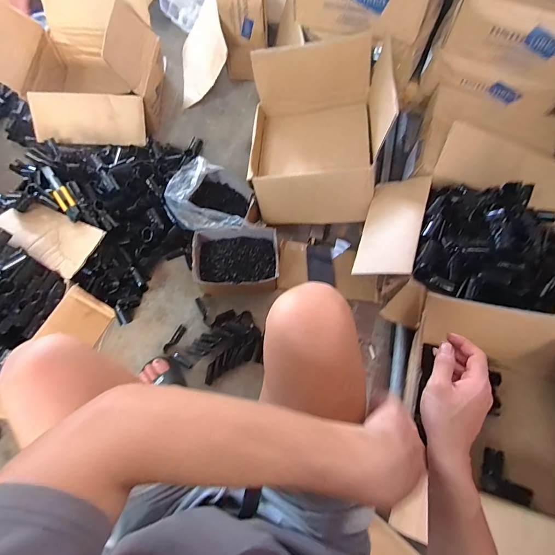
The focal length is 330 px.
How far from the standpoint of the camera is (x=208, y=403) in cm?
28.1

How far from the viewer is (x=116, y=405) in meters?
0.266

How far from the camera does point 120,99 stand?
0.956 meters

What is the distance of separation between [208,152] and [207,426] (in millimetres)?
1002

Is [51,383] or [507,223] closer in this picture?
[51,383]

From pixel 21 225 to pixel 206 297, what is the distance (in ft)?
1.535

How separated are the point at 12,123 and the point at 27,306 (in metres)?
0.694

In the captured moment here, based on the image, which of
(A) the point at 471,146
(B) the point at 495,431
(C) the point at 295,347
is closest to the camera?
(C) the point at 295,347

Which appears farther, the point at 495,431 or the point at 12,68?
the point at 12,68

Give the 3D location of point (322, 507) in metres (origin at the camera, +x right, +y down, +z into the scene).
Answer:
(0.058, 0.297, 0.428)

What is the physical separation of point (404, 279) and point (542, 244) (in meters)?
0.276

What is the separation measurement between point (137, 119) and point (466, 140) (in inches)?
34.99

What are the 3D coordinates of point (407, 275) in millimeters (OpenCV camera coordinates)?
(269, -5, 684)

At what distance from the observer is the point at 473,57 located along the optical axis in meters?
0.793

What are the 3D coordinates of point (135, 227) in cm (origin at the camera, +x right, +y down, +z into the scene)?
(-37.2, -13.0, 86.5)

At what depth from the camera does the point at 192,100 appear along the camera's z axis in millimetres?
1105

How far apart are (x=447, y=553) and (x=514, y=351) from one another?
1.529ft

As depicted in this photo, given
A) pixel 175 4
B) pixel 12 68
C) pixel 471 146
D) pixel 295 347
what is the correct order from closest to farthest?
pixel 295 347
pixel 471 146
pixel 12 68
pixel 175 4

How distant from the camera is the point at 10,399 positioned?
1.219 ft

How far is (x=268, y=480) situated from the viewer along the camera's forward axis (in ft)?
0.857

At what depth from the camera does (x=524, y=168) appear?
75.2 centimetres

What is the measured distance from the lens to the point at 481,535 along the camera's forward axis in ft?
1.122

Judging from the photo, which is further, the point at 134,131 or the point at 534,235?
the point at 134,131
